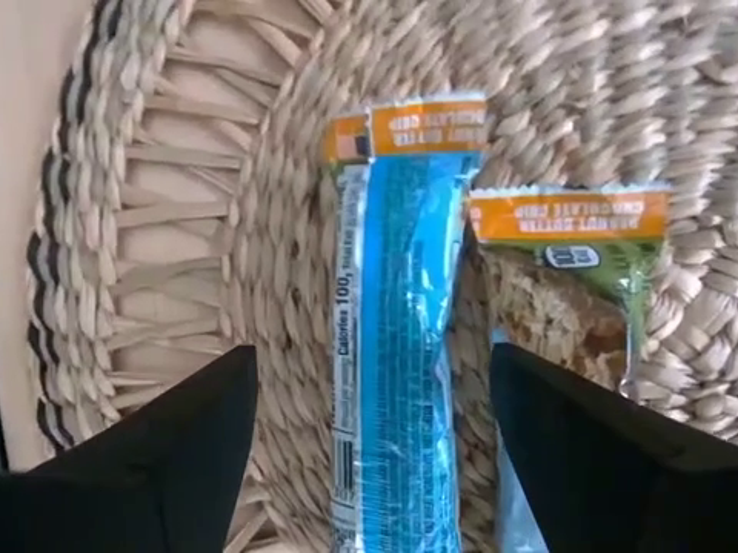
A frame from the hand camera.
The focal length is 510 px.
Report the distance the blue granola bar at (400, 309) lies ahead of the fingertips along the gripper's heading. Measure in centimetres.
1 centimeter
